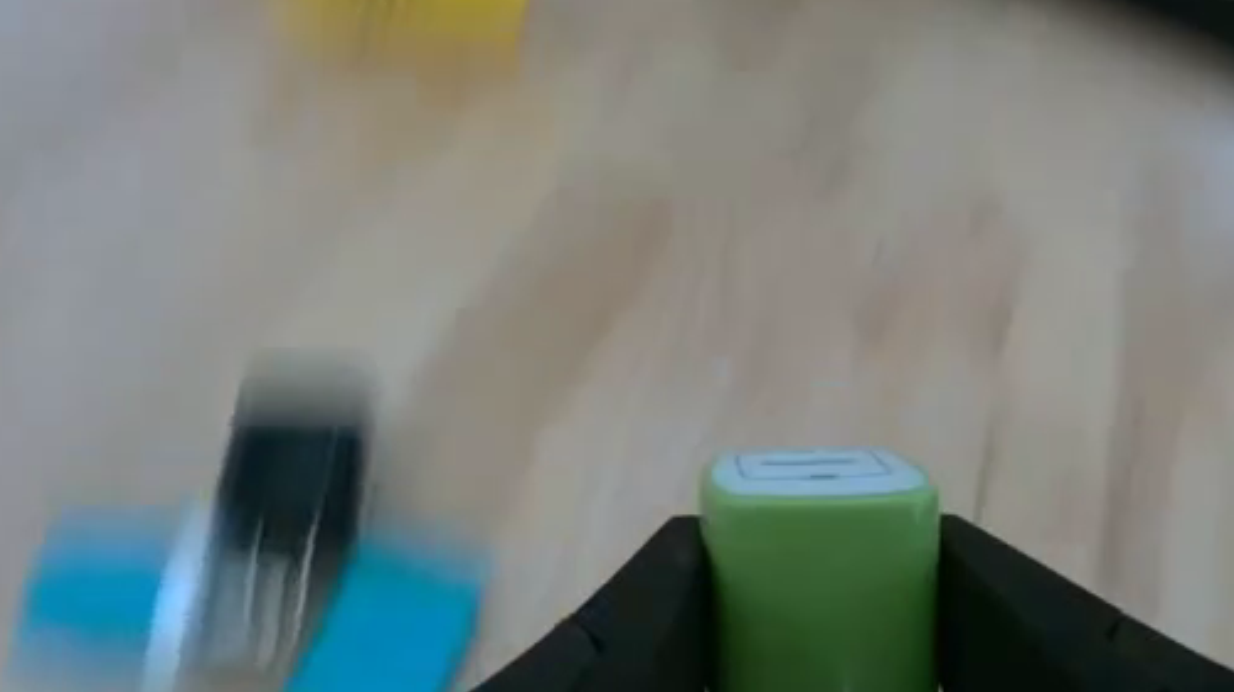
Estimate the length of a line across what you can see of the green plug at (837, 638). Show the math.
Real span ≈ 2.4 cm
Edge pixels: (720, 645), (931, 634)
Span in the image = sqrt((931 - 720)^2 + (645 - 634)^2) = 211 px
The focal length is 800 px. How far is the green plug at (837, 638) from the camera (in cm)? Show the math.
Distance from the camera = focal length * real span / span in the image = 800 * 2.4 / 211 = 9.1 cm
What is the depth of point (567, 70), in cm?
33.1
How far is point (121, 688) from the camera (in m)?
0.191
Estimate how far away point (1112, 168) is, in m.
0.382
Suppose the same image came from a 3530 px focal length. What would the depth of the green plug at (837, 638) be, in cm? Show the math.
Distance from the camera = focal length * real span / span in the image = 3530 * 2.4 / 211 = 40.2 cm
